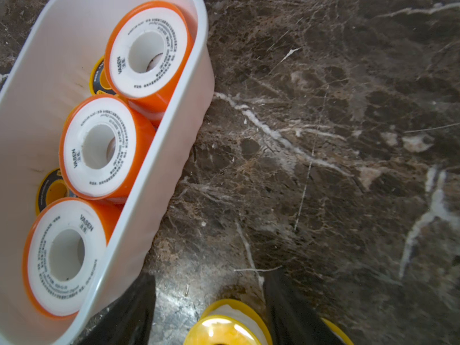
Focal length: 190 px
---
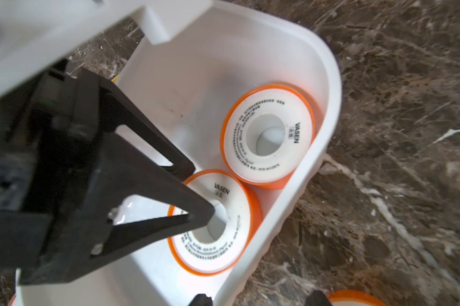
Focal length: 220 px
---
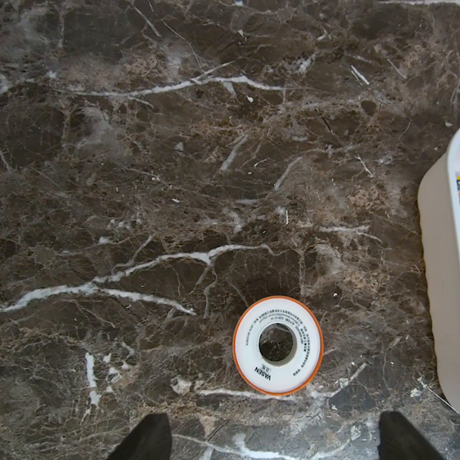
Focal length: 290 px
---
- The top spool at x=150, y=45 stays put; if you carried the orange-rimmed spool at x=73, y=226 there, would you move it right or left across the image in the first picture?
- Right
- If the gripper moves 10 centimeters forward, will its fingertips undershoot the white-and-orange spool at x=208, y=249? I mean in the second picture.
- No
